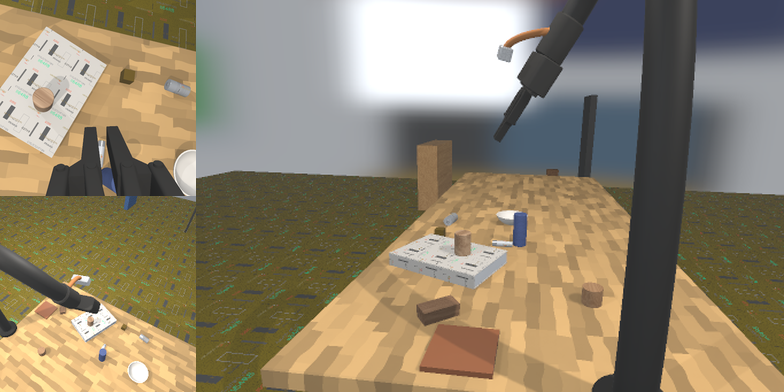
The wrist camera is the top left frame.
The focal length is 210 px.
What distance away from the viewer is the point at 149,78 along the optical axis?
1.586 ft

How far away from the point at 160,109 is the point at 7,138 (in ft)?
1.07

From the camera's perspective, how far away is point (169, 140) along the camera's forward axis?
18.26 inches

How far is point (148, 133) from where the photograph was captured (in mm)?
454

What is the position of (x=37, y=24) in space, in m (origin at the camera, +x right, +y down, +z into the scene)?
(-0.129, -0.156, 0.442)

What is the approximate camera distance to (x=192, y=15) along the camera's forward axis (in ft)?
4.91

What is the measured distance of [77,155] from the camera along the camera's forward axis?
0.41 metres

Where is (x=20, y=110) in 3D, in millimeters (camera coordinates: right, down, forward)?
(-138, 23, 371)

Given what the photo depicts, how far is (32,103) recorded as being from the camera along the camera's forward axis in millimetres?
379

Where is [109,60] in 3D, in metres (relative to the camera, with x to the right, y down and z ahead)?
(0.026, -0.083, 0.468)

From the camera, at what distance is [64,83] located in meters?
0.40

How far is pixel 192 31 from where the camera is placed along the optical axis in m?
1.47

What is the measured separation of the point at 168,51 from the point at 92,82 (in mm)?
218

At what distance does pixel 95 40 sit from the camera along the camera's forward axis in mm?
468
